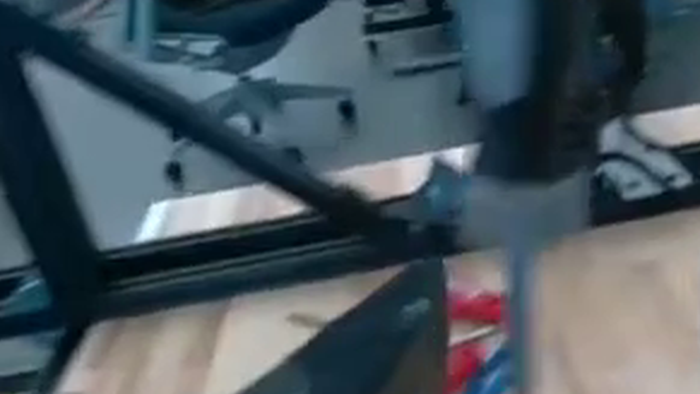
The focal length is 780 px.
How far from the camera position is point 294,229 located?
61.3cm

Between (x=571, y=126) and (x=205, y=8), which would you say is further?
(x=205, y=8)

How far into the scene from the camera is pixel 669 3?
315.1 centimetres

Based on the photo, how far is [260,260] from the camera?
59.1cm

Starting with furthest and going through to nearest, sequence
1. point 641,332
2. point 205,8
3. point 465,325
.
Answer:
point 465,325
point 641,332
point 205,8

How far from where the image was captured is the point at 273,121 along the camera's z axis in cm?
272.6

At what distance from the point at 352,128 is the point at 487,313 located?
2.246 m

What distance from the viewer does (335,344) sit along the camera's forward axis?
8.1 cm

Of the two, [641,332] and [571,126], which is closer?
[571,126]

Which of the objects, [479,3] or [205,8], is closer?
[479,3]

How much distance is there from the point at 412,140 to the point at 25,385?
2.040 m

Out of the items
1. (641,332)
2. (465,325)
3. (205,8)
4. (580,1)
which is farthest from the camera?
(465,325)

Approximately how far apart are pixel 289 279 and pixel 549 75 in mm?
474

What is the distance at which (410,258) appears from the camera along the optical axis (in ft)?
1.882

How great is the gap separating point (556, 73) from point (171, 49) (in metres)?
2.445

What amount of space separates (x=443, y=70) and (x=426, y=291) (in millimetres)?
3030

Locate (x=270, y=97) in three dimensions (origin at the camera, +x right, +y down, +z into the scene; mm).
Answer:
(-253, -337, 2702)

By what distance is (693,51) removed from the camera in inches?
106.45

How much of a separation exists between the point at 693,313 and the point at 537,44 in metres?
0.390

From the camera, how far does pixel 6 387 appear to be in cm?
55.1

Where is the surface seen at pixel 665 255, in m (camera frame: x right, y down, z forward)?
(0.214, 0.041, 0.509)

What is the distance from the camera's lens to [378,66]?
127.88 inches

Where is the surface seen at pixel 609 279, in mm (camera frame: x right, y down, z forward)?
(171, 55, 499)
